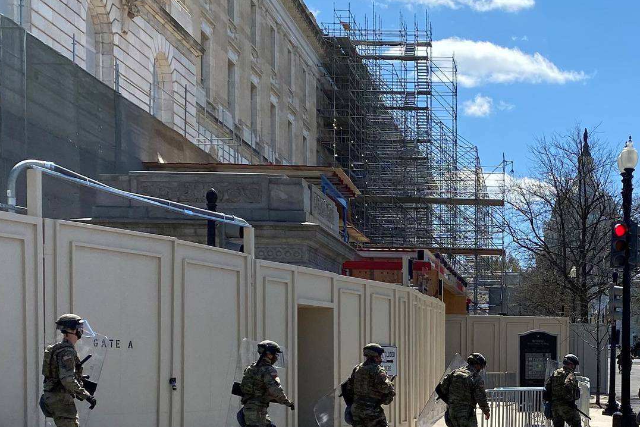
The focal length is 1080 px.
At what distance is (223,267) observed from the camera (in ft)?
49.2

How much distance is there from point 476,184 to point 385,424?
3858 cm

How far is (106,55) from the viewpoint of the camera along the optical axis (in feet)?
102

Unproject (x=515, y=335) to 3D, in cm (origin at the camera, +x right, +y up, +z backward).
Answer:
(664, -413, -3614)

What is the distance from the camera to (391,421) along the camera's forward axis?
21561 millimetres

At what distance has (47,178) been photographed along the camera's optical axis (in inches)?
886

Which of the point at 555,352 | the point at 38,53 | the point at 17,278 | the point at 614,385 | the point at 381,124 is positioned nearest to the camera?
the point at 17,278

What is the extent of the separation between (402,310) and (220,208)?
436 cm

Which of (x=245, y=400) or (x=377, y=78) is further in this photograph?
(x=377, y=78)

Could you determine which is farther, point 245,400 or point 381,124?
point 381,124

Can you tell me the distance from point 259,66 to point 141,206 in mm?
27609

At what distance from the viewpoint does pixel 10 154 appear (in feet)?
65.7

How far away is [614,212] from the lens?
4648cm

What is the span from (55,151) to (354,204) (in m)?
31.2

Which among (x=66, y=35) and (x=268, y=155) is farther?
(x=268, y=155)

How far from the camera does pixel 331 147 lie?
61.8m

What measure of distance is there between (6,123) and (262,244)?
17.7 feet

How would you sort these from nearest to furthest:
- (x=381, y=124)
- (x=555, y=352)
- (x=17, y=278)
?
(x=17, y=278) → (x=555, y=352) → (x=381, y=124)

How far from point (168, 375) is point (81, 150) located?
36.7 feet

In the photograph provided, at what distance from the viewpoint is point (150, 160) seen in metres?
28.8

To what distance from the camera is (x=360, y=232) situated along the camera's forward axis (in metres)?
45.8

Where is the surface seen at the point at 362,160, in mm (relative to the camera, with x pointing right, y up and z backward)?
(2289, 2852, -57966)

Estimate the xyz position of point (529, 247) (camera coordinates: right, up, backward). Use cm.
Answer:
(892, -143, -4541)
